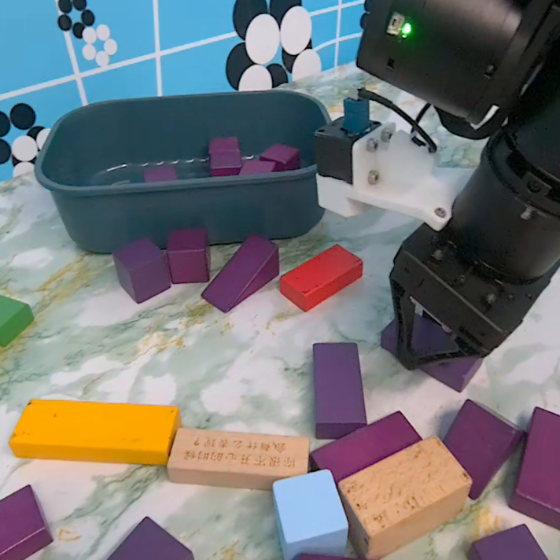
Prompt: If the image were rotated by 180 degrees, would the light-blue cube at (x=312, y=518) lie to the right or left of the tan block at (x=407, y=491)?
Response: Right

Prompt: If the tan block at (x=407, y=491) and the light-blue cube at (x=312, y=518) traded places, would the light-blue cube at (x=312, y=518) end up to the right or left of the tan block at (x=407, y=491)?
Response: Right

